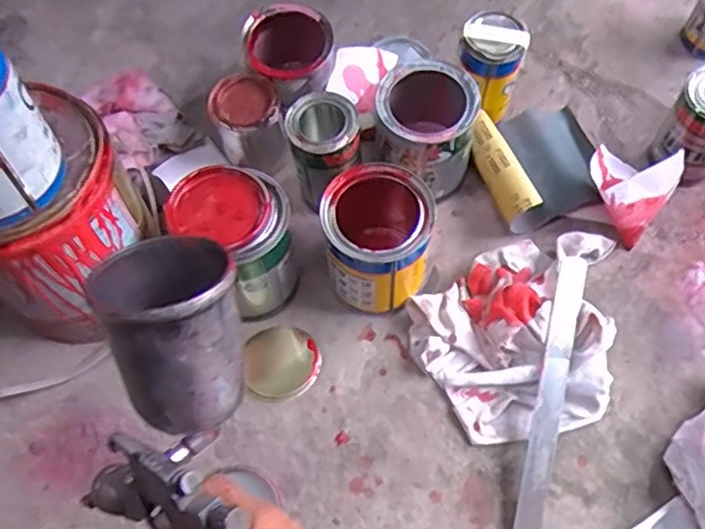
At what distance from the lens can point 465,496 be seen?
59.8 centimetres

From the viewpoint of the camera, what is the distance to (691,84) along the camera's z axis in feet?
2.095

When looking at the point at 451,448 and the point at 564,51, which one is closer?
the point at 451,448

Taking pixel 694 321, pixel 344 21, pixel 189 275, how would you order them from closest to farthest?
pixel 189 275 < pixel 694 321 < pixel 344 21

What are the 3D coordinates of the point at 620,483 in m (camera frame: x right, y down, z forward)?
(0.251, 0.206, 0.601)

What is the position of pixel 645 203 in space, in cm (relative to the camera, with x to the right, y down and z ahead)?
(30.5, -6.4, 66.5)

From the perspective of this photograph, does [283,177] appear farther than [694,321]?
Yes

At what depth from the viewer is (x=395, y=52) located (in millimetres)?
816

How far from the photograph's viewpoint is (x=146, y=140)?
710 mm

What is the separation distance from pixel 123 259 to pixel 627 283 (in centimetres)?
52.8

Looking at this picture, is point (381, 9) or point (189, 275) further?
point (381, 9)

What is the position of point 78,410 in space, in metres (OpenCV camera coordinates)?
(-0.255, 0.136, 0.618)

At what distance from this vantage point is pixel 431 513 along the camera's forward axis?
1.944 feet

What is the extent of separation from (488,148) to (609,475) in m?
0.355

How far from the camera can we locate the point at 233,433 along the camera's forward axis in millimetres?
619

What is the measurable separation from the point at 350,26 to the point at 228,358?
58.8cm

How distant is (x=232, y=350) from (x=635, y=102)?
24.88 inches

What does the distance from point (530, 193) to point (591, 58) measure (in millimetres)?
262

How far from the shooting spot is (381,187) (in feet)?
2.026

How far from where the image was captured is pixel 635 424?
619 millimetres

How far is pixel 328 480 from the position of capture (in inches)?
23.61

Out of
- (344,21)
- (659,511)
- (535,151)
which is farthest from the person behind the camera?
(344,21)

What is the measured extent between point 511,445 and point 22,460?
45.0 cm
